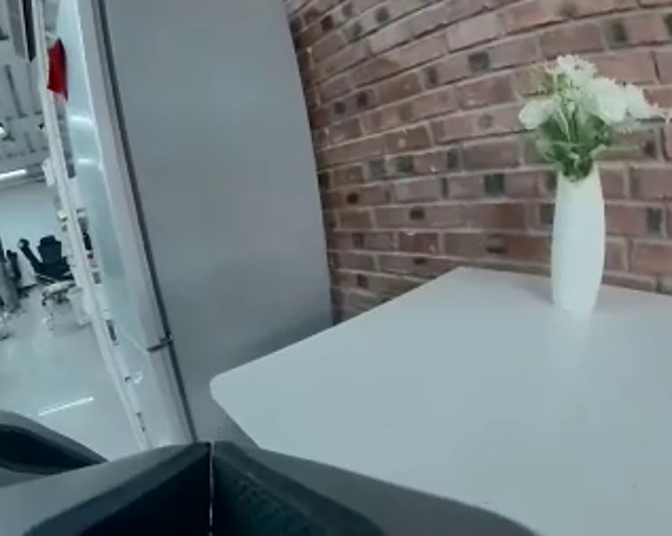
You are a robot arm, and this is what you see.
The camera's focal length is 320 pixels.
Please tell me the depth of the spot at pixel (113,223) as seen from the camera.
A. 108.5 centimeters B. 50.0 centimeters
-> B
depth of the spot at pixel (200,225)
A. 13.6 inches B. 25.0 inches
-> B
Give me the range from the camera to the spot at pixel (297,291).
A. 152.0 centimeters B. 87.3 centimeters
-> B
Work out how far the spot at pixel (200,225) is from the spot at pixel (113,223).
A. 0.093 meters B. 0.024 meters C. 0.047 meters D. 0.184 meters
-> D
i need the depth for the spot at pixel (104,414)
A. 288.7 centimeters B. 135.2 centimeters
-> B
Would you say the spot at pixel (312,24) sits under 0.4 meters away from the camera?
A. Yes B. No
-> B
